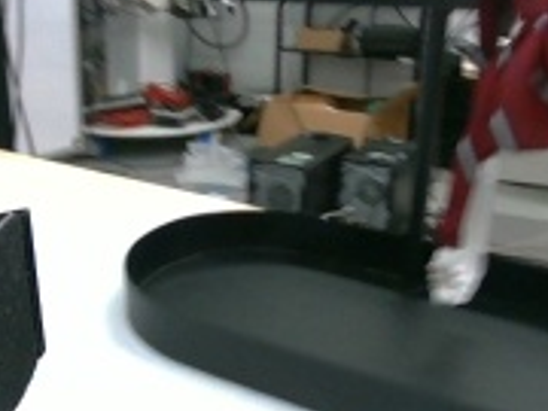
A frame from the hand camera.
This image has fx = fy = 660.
Question: I want to know how far pixel (202, 309) is from the camera. [centimetres] No need to be exact.
Answer: 38cm.

Question: Looking at this photo, what's the depth of the tray at (321, 312) (centimetres)? No need to be exact.
Answer: 39cm.

Question: If I'm looking through this camera, how far away is pixel (50, 196) (centimetres)? No need to be exact.
Answer: 56cm.

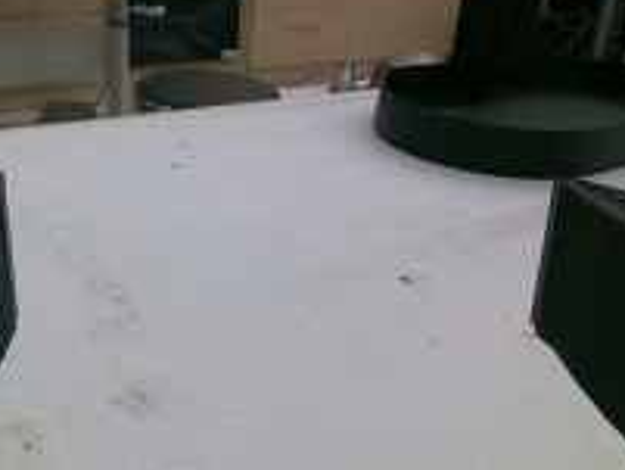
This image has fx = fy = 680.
Question: I want to know how far pixel (153, 319) is from the camera. [centimetres] No need to be exact.
Answer: 24cm.

Question: Looking at this photo, what's the depth of pixel (188, 191) (centimetres)? No need to be exact.
Answer: 36cm.

Question: If I'm looking through this camera, how far away is pixel (157, 175) (centimetres)? No need to be exact.
Answer: 37cm.

